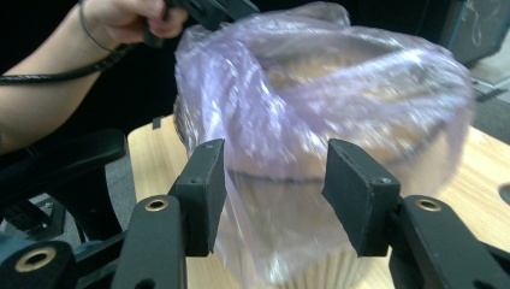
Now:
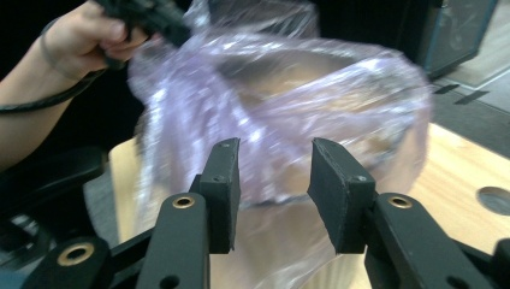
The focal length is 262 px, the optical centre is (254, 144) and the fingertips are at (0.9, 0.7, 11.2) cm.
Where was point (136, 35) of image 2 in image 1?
[177, 15]
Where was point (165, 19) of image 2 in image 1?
[203, 1]
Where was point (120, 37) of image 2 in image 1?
[160, 15]
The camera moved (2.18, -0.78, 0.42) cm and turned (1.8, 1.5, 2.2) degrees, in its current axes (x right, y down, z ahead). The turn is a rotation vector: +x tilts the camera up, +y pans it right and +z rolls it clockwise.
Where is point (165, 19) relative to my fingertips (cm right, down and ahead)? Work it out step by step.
Match in image 1: (203, 1)
Lens distortion: small
Corrected for the turn = (203, 1) rotated by (-1.8, -1.5, -2.2) degrees = (191, 13)
Parallax in x = 191 - 165 = 26 px
Pixels from centre = 191 - 254 = -63 px
Depth = (focal length * move right - pixels from centre * move ahead) / parallax = (262 * 2.18 - (-63) * 0.42) / 26 = (571.16 - (-26.46)) / 26 = 597.62 / 26 = 23.0 cm
Right of the camera = (x - centre x) * depth / focal length = (165 - 254) * 23.0 / 262 = -7.8 cm
Down from the camera = (y - centre y) * depth / focal length = (19 - 144) * 23.0 / 262 = -11.0 cm
Offset = (right, down, depth) - fingertips = (-7.8, -11.0, 23.0) - (0.9, 0.7, 11.2) = (-8.7, -11.7, 11.8) cm
Between the fingers? no
